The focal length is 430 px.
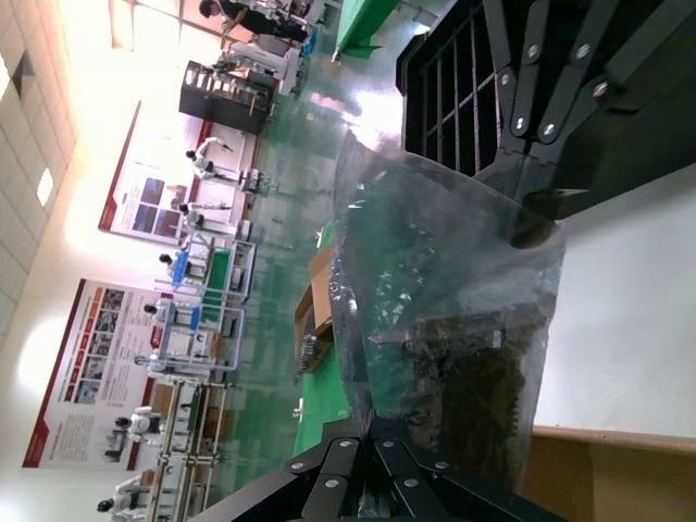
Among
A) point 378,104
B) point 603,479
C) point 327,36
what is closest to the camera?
point 603,479

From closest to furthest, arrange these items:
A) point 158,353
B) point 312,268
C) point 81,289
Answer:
point 312,268 < point 158,353 < point 81,289

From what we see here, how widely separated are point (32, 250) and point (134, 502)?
12.956ft

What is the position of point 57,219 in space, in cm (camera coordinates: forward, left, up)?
(667.6, 455.2, 63.2)

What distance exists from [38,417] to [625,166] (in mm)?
7829

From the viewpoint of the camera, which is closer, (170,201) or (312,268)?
(312,268)

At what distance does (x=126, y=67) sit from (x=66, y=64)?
1567 millimetres

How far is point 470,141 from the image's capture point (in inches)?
22.31

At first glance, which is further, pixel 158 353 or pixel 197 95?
pixel 197 95

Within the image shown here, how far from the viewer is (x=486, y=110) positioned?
54.3 cm

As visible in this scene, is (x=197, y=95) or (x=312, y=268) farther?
(x=197, y=95)

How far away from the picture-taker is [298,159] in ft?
17.726

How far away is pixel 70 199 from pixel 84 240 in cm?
71.2

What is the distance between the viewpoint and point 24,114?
534.3 centimetres

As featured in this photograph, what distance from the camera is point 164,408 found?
6085mm

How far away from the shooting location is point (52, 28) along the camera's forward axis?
18.319ft

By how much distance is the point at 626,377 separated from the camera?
424 millimetres

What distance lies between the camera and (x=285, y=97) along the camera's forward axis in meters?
7.226

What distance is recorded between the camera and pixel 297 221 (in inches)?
190.80

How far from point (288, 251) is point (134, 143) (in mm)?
4328

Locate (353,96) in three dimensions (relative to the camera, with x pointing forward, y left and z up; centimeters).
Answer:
(386.8, -8.0, 147.9)

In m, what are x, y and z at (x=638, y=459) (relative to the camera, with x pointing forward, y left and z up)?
(0.393, -0.274, -0.187)

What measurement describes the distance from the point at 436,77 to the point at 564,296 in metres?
0.384
